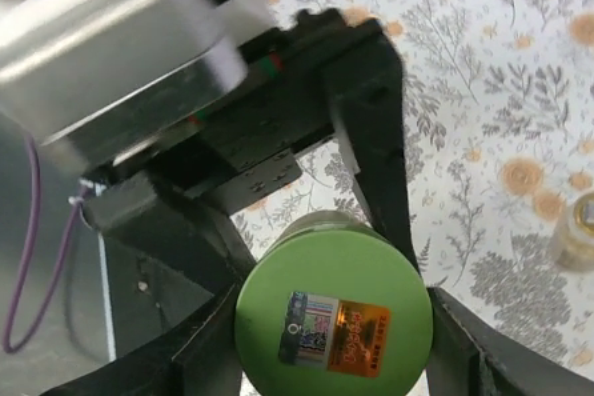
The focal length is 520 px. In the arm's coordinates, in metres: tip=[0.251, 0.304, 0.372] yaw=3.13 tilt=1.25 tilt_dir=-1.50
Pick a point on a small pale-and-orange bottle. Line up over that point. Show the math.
Small pale-and-orange bottle: pixel (585, 228)
Going straight down, the gripper lands at: (332, 301)
Gap right in the image ~ 0.133 m
Gap up in the image ~ 0.110 m
Image right, in the arm's axes = (cos(yaw), sin(yaw)) = (cos(3.13), sin(3.13)) = (-1.000, 0.012)
Image up, in the arm's axes = (-sin(yaw), cos(yaw)) = (-0.012, -1.000)
Move = gap right * image right + gap up * image up = 0.133 * (-1.000, 0.012) + 0.110 * (-0.012, -1.000) = (-0.134, -0.108) m
Target = tip + move = (0.251, 0.304) + (-0.134, -0.108) = (0.117, 0.196) m
Length of the move = sqrt((-0.134)**2 + (-0.108)**2) = 0.172 m
Lined up before moving (within 0.02 m)? 0.172 >= 0.02, so no
